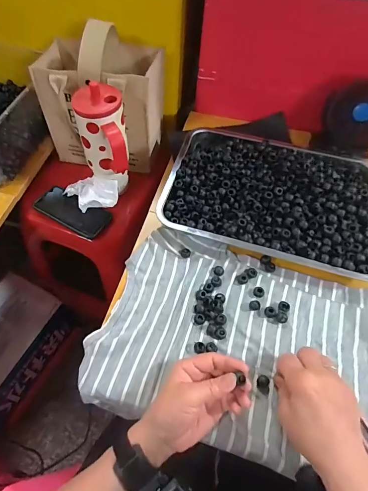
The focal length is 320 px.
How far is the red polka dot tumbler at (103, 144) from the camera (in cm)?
59.3
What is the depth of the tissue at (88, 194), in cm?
66.8
